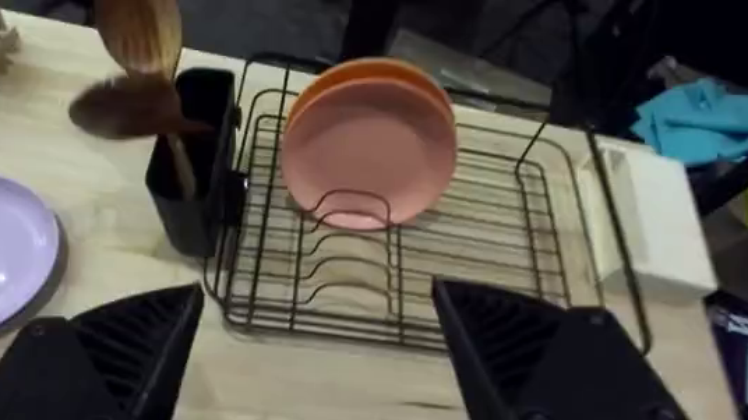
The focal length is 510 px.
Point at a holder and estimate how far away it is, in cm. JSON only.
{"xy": [194, 218], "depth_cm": 42.3}
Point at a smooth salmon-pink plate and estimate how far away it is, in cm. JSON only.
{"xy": [370, 137], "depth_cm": 50.7}
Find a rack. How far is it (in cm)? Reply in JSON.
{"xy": [311, 279], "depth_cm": 53.2}
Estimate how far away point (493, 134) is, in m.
0.687
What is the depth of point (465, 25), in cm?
219.0
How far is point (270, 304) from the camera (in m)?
0.511
